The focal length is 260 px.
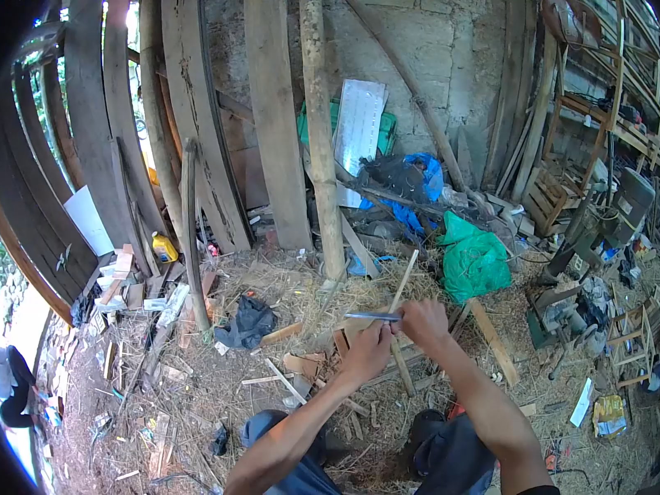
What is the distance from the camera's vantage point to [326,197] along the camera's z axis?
2.930 feet

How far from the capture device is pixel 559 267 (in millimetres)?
674

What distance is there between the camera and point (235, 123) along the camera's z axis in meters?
1.279

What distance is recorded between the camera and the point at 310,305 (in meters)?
0.976

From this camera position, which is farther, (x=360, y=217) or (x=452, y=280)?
(x=360, y=217)

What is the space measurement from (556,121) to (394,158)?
42.95 inches

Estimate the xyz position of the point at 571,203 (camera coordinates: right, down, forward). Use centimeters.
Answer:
(131.6, -26.0, 90.3)

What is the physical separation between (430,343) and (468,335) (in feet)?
1.911

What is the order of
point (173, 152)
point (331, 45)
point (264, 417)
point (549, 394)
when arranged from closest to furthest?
1. point (264, 417)
2. point (549, 394)
3. point (331, 45)
4. point (173, 152)

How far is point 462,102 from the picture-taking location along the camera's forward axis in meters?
1.163

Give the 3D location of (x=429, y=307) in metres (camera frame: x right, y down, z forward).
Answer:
(0.163, 0.100, 0.390)

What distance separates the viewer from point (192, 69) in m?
0.733

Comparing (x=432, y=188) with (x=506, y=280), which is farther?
(x=432, y=188)

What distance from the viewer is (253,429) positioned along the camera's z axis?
0.332 metres

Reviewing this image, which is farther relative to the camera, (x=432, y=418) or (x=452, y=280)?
(x=452, y=280)

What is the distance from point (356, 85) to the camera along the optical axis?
3.607 feet

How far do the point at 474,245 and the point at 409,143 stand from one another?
0.779m

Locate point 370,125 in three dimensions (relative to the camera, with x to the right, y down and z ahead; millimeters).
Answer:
(195, -620, 1171)

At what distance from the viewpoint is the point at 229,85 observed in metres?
1.088

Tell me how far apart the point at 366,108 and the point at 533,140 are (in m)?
1.034

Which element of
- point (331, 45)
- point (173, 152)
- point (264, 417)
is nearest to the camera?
point (264, 417)

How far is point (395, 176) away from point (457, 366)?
906 millimetres

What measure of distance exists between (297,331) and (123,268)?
1024 mm
